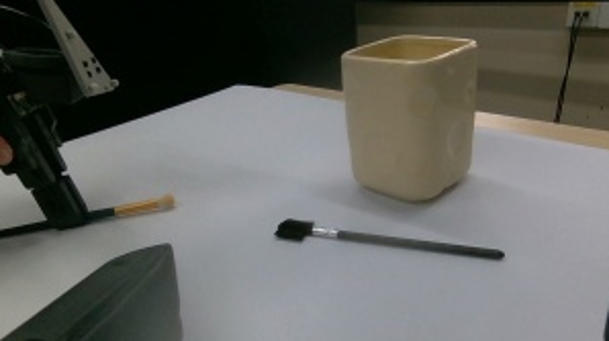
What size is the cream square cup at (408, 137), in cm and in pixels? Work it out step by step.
Actual span ≈ 13.9 cm
Endpoints: (408, 35), (408, 201)
Span in pixels = 201 − 35 = 166 px
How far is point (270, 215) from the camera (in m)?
0.359
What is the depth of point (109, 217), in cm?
37.9
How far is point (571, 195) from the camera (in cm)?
34.3
